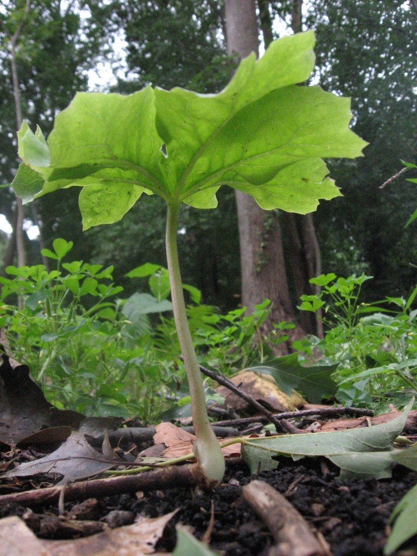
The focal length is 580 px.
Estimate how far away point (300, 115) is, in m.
0.249
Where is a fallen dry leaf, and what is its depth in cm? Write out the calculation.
Location: (67, 461)
Edge pixels: (2, 475), (115, 463)
Span in the image = sqrt((115 - 2)^2 + (475 - 463)^2) = 114 px
True span: about 5.5 cm
Distance = focal length * true span / span in the image = 580 * 5.5 / 114 = 28.0 cm
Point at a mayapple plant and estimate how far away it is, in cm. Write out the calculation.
Location: (196, 161)
Edge pixels: (86, 225), (323, 91)
Span in the image = sqrt((323 - 86)^2 + (225 - 91)^2) = 272 px
True span: about 12.0 cm
Distance = focal length * true span / span in the image = 580 * 12.0 / 272 = 25.6 cm
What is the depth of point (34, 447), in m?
0.341
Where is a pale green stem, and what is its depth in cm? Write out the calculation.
Location: (192, 368)
Edge pixels: (168, 206), (212, 484)
Span in the image = sqrt((212 - 168)^2 + (484 - 206)^2) = 281 px
True span: about 12.5 cm
Distance = focal length * true span / span in the image = 580 * 12.5 / 281 = 25.8 cm
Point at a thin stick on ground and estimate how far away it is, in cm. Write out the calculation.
Location: (300, 415)
Edge pixels: (215, 422), (370, 410)
Span in the image = sqrt((370 - 215)^2 + (422 - 410)^2) = 155 px
True span: about 9.7 cm
Distance = focal length * true span / span in the image = 580 * 9.7 / 155 = 36.3 cm
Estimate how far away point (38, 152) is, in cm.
23.8
